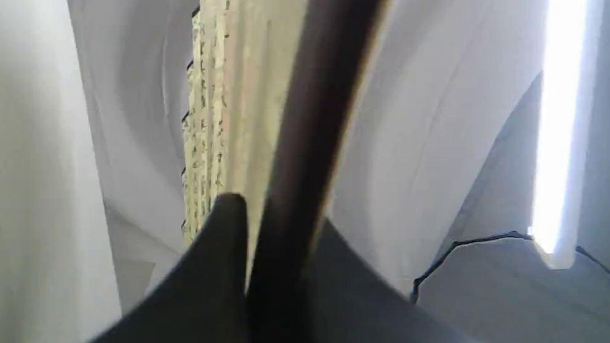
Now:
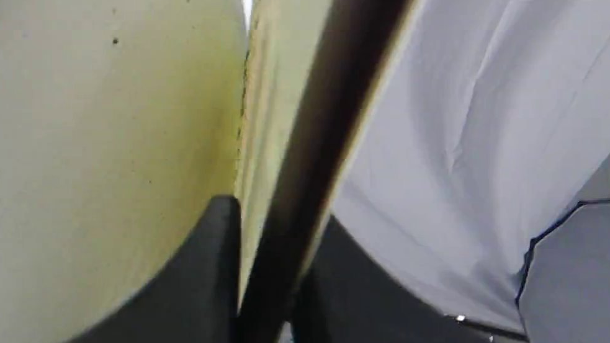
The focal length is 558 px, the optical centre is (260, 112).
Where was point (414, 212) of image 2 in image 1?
hidden
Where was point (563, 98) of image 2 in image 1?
[417, 146]
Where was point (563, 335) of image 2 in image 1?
out of view
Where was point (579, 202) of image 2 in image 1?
[451, 244]
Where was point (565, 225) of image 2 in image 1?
[440, 266]
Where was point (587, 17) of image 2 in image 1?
[425, 75]
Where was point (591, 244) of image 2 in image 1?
[463, 282]
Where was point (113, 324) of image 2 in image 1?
on the gripper
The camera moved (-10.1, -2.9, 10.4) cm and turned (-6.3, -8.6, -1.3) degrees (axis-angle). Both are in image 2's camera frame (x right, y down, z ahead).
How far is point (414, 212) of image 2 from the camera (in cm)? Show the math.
In image 1: hidden, so can't triangulate
Depth by eye ≈ 219.2 cm
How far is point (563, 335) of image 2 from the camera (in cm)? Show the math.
In image 1: out of view, so can't triangulate
Depth by eye ≈ 231.5 cm
